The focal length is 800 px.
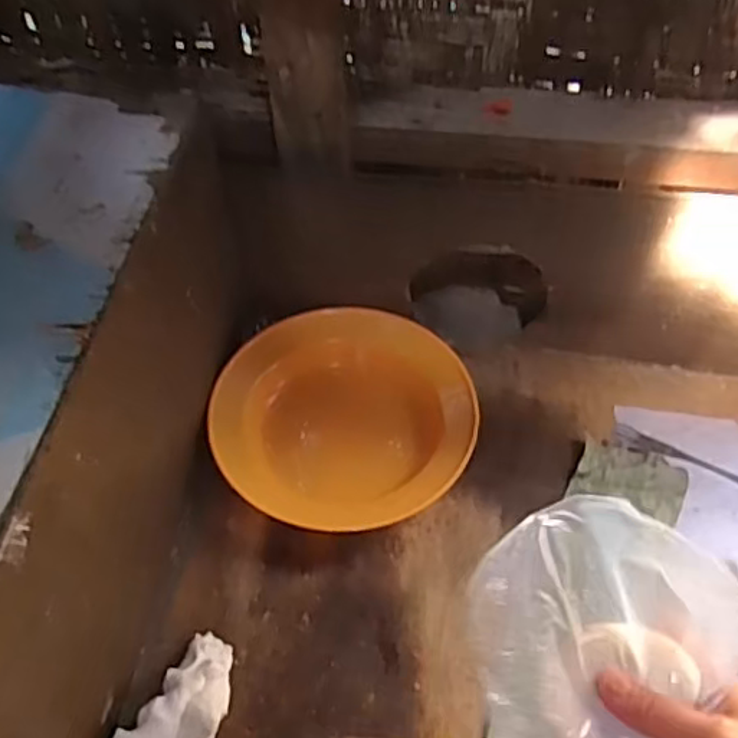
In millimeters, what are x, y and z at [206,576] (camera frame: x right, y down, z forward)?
(-127, 162, 609)

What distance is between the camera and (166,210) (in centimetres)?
53.2

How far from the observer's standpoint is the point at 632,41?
0.722 meters

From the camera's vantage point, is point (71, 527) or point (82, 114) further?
point (82, 114)

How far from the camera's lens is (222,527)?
24.75 inches

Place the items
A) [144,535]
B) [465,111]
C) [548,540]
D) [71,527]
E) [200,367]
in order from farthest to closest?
[465,111] → [200,367] → [144,535] → [71,527] → [548,540]

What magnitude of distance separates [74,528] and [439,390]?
1.059ft

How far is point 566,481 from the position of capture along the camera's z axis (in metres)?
0.663

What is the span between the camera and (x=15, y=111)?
1.919 feet

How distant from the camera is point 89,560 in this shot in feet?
1.530

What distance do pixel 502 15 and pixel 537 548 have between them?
52.4cm

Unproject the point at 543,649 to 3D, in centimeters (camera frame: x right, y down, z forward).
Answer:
(8.0, 12.9, 36.3)

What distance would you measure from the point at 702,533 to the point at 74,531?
0.470 metres

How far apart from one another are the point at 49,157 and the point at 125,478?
22.8 centimetres

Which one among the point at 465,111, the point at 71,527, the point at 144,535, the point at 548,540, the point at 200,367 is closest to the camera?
the point at 548,540

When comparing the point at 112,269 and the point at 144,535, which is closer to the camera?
the point at 112,269

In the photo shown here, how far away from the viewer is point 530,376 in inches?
28.99

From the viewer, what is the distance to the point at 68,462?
1.412ft

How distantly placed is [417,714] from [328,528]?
0.156 metres

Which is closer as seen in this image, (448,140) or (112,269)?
(112,269)

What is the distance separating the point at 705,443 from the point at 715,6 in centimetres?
36.1

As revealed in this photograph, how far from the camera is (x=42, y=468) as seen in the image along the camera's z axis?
0.405 metres

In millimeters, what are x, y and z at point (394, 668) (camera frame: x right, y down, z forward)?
(18, 218, 569)
